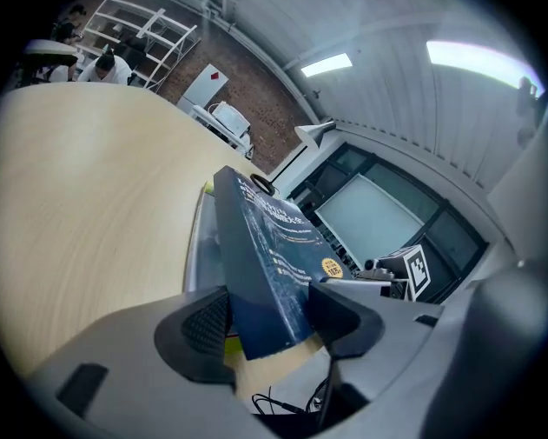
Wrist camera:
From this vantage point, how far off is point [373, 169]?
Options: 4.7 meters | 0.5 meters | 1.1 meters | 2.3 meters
2.3 meters
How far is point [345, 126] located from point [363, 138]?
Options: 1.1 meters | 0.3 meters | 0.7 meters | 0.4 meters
0.7 meters
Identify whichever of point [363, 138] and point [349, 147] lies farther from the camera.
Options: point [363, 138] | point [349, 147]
point [349, 147]
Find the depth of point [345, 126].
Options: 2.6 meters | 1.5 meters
2.6 meters
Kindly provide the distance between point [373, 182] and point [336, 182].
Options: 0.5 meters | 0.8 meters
0.8 meters
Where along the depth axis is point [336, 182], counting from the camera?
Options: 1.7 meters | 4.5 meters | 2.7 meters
2.7 meters
